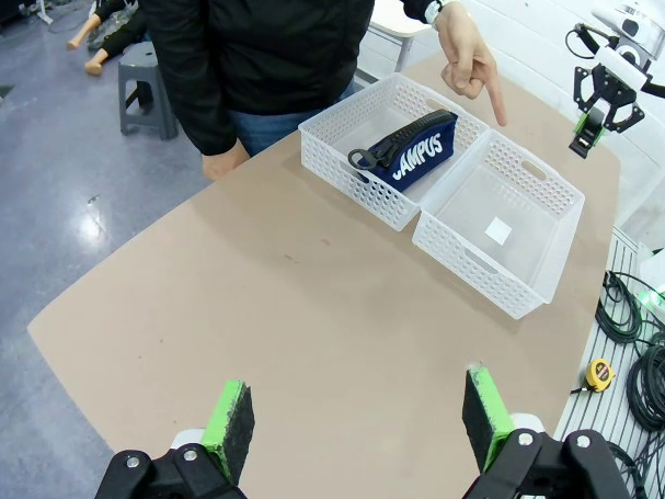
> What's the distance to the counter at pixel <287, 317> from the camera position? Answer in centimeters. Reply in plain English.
Seen from the camera, the counter at pixel <287, 317> lies at a depth of 46.3 cm.
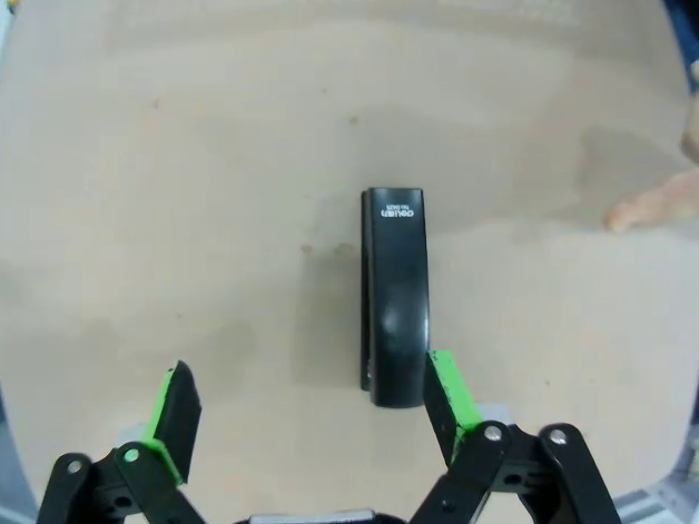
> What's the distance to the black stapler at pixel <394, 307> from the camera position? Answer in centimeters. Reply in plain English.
Seen from the camera, the black stapler at pixel <394, 307> lies at a depth of 19.1 cm.
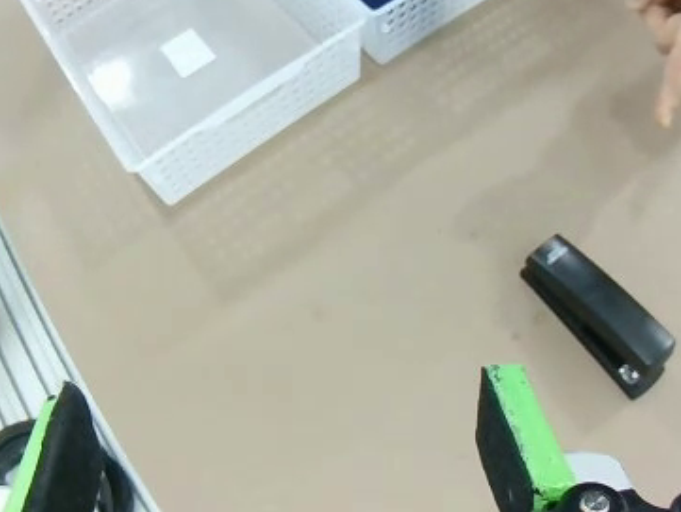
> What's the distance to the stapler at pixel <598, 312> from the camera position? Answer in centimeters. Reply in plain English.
Seen from the camera, the stapler at pixel <598, 312> lies at a depth of 40.6 cm.
